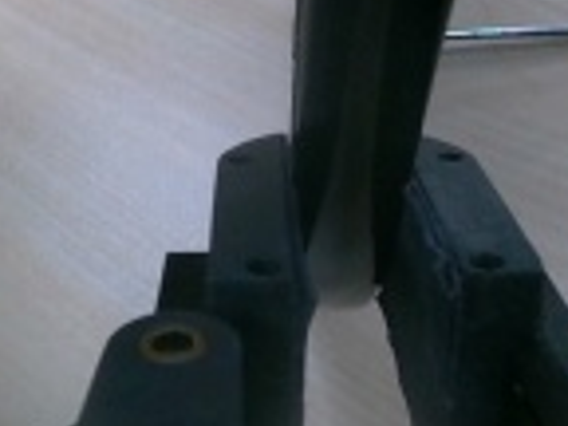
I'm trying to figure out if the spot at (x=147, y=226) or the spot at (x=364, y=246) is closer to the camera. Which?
the spot at (x=364, y=246)

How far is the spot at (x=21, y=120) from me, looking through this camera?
8.5 inches

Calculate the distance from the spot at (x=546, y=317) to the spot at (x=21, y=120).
6.7 inches

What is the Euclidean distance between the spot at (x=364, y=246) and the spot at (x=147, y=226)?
4.3 inches

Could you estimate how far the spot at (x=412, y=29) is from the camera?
2.7 inches

